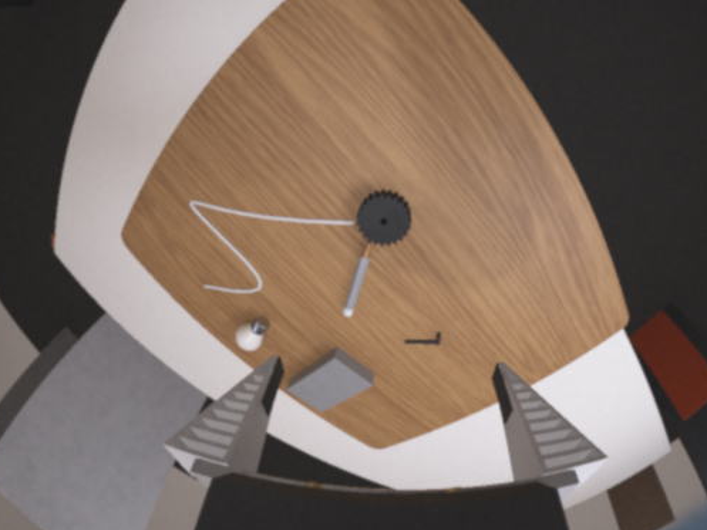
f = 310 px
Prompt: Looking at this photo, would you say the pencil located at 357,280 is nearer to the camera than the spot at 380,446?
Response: yes

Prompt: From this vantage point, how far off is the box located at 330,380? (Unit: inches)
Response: ~13.9 inches

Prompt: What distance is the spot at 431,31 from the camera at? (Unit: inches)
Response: ~7.5 inches

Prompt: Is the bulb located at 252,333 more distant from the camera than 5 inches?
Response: yes

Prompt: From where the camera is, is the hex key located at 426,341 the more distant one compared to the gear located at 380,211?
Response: yes

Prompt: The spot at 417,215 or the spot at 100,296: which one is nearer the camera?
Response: the spot at 417,215

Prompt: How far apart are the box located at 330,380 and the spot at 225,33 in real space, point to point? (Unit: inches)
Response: ~15.0 inches

